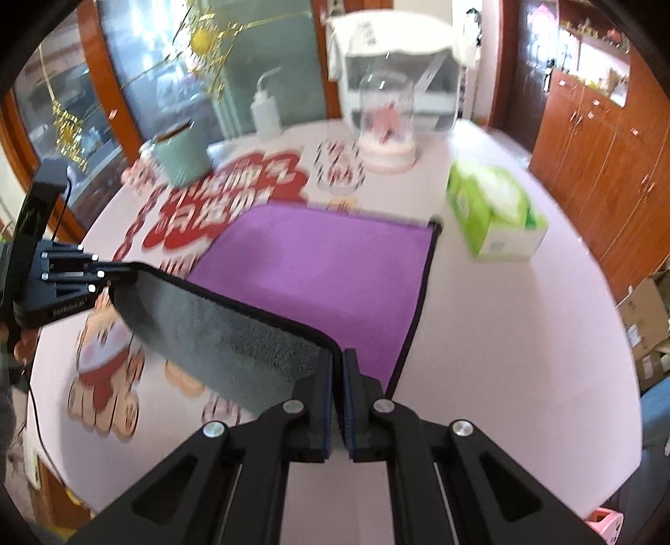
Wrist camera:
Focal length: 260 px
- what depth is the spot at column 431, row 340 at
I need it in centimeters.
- 24 cm
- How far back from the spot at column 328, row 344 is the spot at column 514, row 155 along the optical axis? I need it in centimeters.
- 172 cm
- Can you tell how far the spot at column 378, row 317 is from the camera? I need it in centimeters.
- 25 cm
